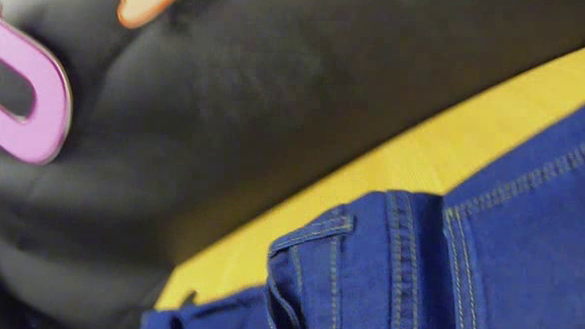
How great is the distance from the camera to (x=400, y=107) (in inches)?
14.81

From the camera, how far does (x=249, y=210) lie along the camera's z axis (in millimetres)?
444

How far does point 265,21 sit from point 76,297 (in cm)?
54.6

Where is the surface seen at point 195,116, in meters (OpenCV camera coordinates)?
(-0.121, -0.075, 0.394)

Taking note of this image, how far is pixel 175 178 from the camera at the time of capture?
41.2 centimetres

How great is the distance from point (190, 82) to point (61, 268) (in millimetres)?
376

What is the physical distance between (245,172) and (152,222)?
156mm

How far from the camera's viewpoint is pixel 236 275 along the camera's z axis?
0.355m

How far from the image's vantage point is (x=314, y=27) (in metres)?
0.325

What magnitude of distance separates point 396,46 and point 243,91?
7.44 inches

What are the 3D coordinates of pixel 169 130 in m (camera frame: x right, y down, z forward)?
(-0.155, -0.057, 0.391)

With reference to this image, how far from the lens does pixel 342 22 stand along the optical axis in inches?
12.45

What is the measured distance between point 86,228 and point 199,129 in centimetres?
23.1

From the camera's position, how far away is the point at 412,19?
0.296m

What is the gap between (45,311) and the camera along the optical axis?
38.6 centimetres

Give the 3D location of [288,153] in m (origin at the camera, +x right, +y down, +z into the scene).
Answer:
(-0.005, -0.018, 0.421)

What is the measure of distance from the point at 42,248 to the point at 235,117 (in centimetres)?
36.9

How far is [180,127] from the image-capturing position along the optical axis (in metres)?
0.394
